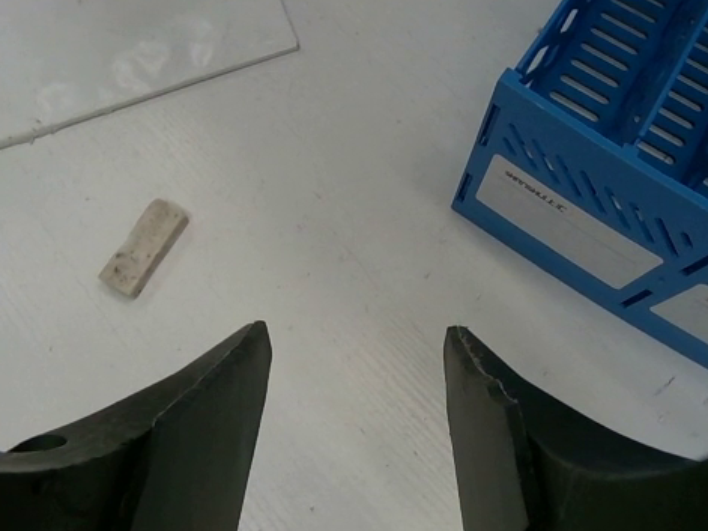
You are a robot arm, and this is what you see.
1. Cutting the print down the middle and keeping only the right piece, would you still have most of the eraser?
no
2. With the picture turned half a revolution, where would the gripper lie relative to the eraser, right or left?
left
